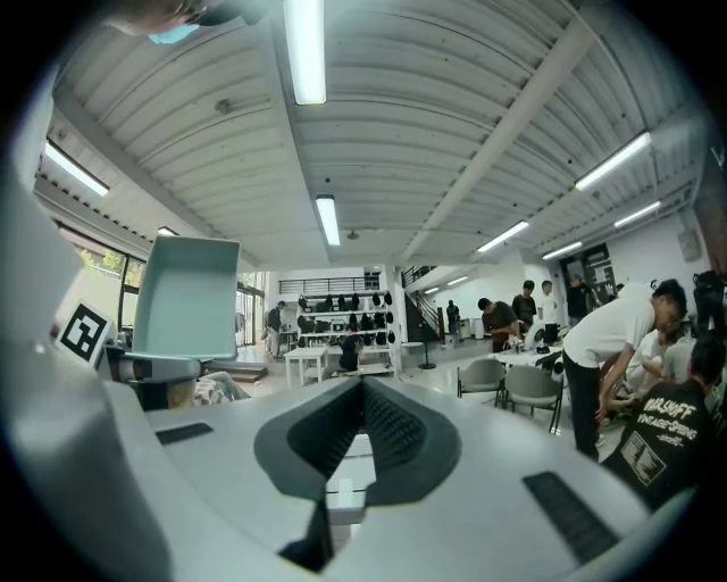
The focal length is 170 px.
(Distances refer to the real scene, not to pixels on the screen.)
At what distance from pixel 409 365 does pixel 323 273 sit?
4.127 meters

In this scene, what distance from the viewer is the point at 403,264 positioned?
4.682 m

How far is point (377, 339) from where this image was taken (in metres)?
3.736

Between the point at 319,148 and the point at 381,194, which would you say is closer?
the point at 319,148

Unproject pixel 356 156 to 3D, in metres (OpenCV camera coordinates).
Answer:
(-0.105, -1.521, 1.640)

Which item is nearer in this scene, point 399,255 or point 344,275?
point 399,255

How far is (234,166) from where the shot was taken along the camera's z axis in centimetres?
145.7

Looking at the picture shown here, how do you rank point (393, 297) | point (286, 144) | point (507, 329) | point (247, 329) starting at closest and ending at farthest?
point (286, 144) < point (507, 329) < point (393, 297) < point (247, 329)

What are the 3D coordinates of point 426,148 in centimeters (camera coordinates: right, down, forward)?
(67.5, -157.7, 151.0)

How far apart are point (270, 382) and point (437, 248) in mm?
5245

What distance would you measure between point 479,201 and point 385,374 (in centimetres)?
392.5

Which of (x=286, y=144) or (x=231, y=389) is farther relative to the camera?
(x=231, y=389)

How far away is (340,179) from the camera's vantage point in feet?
6.471

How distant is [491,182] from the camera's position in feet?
6.151

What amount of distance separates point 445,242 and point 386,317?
237.4cm

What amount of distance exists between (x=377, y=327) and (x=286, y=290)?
3815mm

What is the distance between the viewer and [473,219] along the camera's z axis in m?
2.883

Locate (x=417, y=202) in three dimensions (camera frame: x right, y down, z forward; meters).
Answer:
(0.831, -1.408, 2.497)

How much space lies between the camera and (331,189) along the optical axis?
2.145m

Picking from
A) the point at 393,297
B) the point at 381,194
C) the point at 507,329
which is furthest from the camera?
the point at 393,297

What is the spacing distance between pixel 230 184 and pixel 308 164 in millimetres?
1135

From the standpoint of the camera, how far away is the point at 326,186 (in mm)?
2088

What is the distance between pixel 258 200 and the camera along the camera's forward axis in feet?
6.964
